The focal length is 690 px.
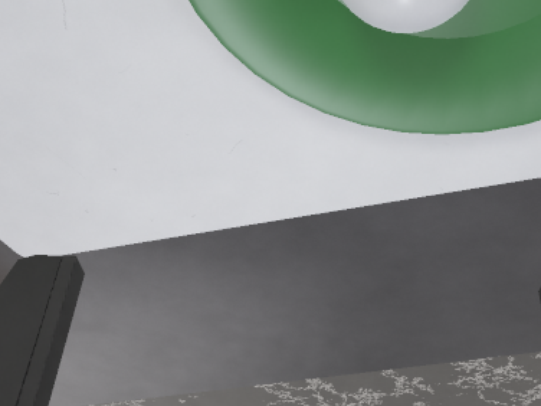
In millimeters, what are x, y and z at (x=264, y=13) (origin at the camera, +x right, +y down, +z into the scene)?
(-3, -78, 280)

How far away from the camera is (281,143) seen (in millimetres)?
361

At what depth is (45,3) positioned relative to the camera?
12.00 inches

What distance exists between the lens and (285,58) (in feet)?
0.97

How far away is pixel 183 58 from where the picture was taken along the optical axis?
0.32 metres

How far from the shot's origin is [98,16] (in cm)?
30.7

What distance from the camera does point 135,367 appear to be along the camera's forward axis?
61.6 centimetres

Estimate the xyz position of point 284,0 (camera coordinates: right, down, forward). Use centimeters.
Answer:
(0.5, -8.3, 27.7)

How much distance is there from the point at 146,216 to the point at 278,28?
18.2 cm

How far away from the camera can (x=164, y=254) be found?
1.519ft

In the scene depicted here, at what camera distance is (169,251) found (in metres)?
0.46

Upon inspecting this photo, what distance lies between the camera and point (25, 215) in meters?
0.44

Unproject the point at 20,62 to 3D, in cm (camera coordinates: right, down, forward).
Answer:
(-11.8, -6.7, 33.5)

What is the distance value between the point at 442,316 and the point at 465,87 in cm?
23.9
